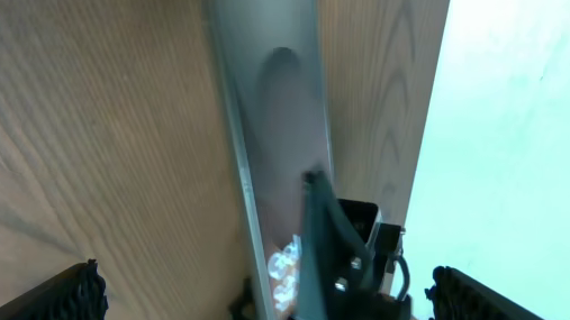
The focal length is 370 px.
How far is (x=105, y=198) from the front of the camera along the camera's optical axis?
0.998 feet

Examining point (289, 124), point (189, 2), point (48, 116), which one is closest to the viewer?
point (289, 124)

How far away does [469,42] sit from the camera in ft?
1.676

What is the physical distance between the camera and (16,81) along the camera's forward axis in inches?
8.68

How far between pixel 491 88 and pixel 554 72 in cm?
8.1

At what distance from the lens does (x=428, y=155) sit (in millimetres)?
689

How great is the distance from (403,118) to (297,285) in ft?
1.474

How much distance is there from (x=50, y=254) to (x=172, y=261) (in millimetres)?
129

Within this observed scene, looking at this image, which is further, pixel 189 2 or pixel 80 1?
pixel 189 2

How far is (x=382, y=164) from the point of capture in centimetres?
61.9

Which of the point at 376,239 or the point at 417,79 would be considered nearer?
the point at 376,239

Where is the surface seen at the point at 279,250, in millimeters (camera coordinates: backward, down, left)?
(-190, 47, 3)

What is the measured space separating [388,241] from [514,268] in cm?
56.3

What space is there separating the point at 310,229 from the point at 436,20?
0.432m

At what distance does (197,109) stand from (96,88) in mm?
86

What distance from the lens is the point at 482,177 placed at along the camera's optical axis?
62.5cm

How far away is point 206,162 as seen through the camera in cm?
35.7

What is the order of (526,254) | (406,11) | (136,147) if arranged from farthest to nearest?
(526,254) > (406,11) > (136,147)

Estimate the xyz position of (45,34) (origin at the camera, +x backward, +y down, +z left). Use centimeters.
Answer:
(-21.8, -7.7, 14.7)

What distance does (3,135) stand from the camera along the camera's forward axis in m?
0.231

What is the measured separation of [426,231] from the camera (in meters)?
0.826

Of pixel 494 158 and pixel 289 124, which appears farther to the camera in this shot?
pixel 494 158

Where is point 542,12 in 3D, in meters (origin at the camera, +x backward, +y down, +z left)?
(-0.425, -0.171, -0.298)
